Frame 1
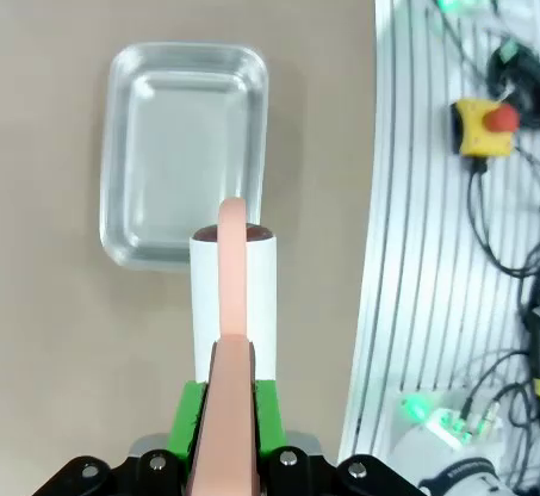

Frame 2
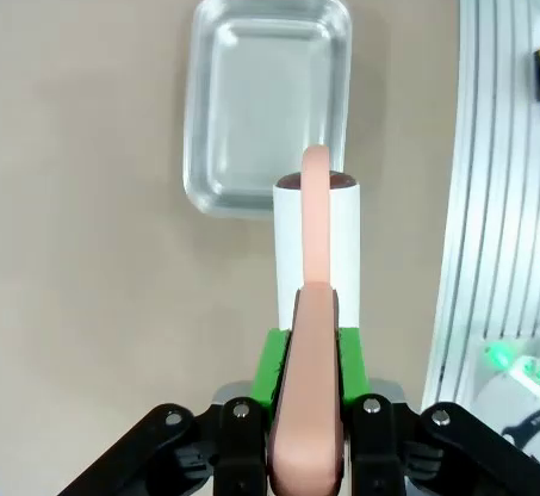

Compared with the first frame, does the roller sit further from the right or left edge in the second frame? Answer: left
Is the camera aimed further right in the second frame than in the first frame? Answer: no
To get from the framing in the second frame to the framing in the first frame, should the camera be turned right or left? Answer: right
